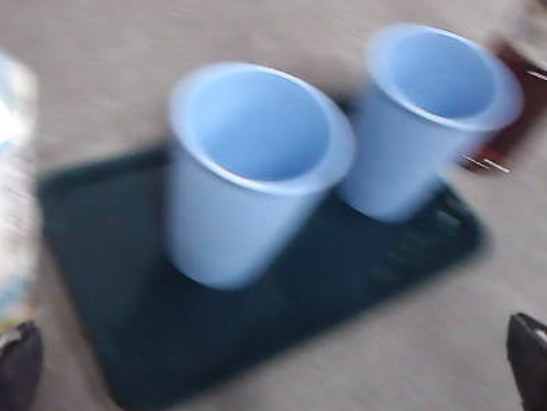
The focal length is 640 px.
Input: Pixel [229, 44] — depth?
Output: about 50.4 cm
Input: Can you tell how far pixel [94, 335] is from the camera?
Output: about 33.2 cm
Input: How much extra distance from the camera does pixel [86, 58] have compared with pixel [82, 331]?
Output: about 11.9 cm
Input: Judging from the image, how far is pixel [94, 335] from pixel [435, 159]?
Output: about 21.1 cm
